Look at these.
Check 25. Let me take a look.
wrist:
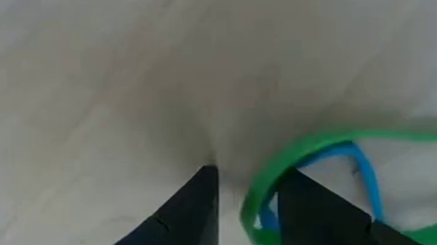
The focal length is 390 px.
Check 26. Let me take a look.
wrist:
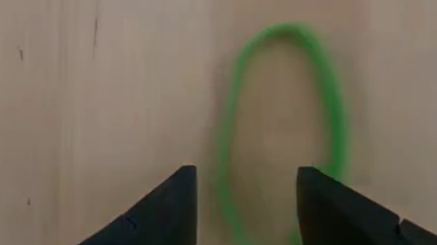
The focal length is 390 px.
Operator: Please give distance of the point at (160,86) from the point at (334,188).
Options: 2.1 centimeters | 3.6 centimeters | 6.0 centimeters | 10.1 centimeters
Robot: 6.0 centimeters
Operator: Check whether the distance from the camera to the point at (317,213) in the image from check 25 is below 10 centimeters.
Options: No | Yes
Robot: Yes
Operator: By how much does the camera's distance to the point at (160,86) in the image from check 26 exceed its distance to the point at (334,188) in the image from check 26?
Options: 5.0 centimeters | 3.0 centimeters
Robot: 3.0 centimeters
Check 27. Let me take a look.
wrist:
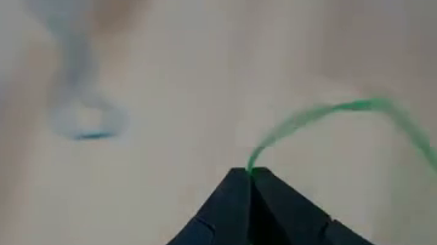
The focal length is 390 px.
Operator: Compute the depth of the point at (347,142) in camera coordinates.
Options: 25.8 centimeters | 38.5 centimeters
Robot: 25.8 centimeters
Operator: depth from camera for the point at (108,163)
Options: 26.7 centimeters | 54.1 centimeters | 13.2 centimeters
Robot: 26.7 centimeters
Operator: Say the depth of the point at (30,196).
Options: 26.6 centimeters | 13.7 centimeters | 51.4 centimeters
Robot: 26.6 centimeters
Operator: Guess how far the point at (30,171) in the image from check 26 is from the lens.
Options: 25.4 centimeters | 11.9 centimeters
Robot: 11.9 centimeters
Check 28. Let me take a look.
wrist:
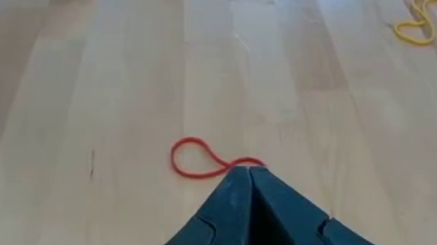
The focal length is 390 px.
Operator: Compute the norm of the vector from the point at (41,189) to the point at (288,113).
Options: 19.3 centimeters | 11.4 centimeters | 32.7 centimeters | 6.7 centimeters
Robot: 19.3 centimeters
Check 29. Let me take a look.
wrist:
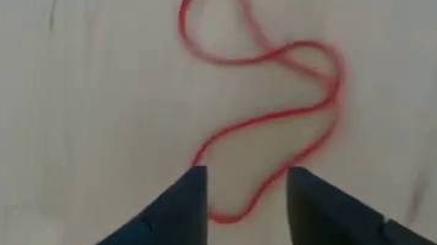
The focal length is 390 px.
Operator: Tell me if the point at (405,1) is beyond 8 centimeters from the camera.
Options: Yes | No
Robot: Yes
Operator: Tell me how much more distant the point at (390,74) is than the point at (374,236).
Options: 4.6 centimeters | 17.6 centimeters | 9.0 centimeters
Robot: 9.0 centimeters
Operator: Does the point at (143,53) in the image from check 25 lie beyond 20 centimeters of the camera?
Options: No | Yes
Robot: No
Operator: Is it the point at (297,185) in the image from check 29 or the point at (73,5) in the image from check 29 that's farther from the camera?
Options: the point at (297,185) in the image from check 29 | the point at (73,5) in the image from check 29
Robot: the point at (73,5) in the image from check 29
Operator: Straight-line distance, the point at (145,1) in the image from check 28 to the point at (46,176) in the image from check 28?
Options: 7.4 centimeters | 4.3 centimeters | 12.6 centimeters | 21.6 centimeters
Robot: 21.6 centimeters
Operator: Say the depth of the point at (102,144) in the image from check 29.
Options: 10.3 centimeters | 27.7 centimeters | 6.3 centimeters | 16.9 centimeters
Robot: 16.9 centimeters
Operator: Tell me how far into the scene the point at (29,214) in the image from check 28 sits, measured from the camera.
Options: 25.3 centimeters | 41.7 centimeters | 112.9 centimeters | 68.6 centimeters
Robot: 25.3 centimeters
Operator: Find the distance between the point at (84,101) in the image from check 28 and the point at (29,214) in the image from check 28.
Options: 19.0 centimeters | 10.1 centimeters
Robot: 10.1 centimeters
